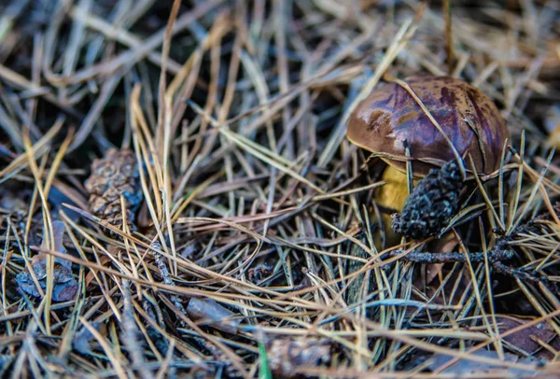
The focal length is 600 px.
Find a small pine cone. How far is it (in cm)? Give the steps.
Position in the image: (115, 186)
Endpoints: (114, 225), (116, 149)
Span in the image = sqrt((116 - 114)^2 + (225 - 149)^2) = 76 px
Actual span ≈ 3.3 cm
Distance = focal length * actual span / span in the image = 600 * 3.3 / 76 = 26.1 cm
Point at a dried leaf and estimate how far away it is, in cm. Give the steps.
Position in the image: (213, 315)
Endpoints: (189, 303), (238, 327)
Span in the image = sqrt((238 - 189)^2 + (327 - 303)^2) = 55 px
Actual span ≈ 2.0 cm
Distance = focal length * actual span / span in the image = 600 * 2.0 / 55 = 21.8 cm
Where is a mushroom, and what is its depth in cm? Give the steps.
Position in the image: (425, 135)
Endpoints: (350, 141), (501, 117)
Span in the image = sqrt((501 - 350)^2 + (141 - 117)^2) = 153 px
Actual span ≈ 5.9 cm
Distance = focal length * actual span / span in the image = 600 * 5.9 / 153 = 23.1 cm
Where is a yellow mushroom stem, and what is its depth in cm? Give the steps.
Position in the image: (392, 200)
Endpoints: (388, 246), (394, 167)
Span in the image = sqrt((394 - 388)^2 + (246 - 167)^2) = 79 px
Actual span ≈ 3.4 cm
Distance = focal length * actual span / span in the image = 600 * 3.4 / 79 = 25.8 cm
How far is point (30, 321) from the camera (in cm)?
21.8
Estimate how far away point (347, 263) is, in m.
0.245
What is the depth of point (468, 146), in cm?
22.4
